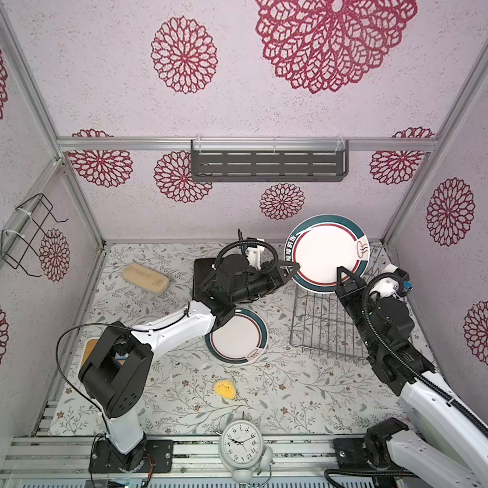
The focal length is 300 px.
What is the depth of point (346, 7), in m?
0.705
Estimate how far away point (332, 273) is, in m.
0.733
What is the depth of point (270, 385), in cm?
87.6
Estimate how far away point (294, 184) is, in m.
1.093
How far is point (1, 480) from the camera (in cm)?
73.1
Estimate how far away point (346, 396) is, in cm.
85.7
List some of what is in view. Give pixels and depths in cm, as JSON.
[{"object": "white alarm clock", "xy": [241, 448], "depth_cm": 73.5}, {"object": "tan sponge block", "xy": [138, 275], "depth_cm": 107.6}, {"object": "yellow small piece", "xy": [225, 388], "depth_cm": 84.1}]
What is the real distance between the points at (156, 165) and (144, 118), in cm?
15.7
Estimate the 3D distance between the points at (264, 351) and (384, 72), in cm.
84.5
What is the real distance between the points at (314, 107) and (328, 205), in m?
0.387
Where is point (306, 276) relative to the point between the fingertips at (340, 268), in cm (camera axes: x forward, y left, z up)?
1.4, 8.0, -1.9
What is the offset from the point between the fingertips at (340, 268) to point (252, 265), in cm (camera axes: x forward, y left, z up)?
1.0, 21.5, 0.7
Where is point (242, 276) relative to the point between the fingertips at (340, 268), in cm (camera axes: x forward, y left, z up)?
-10.4, 24.4, -1.7
